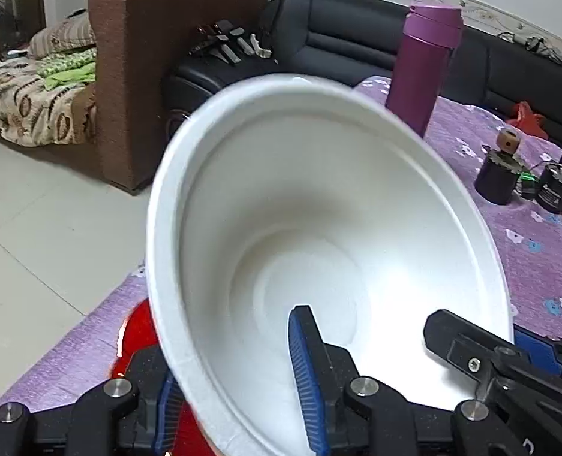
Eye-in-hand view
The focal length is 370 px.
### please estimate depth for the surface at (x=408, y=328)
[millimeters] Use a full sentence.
From the lens, the surface at (x=408, y=328) is about 159 mm away.

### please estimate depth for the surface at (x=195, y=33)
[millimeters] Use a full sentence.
From the lens, the surface at (x=195, y=33) is about 1297 mm away.

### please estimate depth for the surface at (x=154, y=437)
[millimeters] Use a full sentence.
From the lens, the surface at (x=154, y=437) is about 65 mm away.

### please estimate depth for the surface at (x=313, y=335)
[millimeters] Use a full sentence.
From the lens, the surface at (x=313, y=335) is about 108 mm away.

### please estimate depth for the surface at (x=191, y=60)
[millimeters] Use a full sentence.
From the lens, the surface at (x=191, y=60) is about 1270 mm away.

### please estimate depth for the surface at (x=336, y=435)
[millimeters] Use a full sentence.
From the lens, the surface at (x=336, y=435) is about 69 mm away.

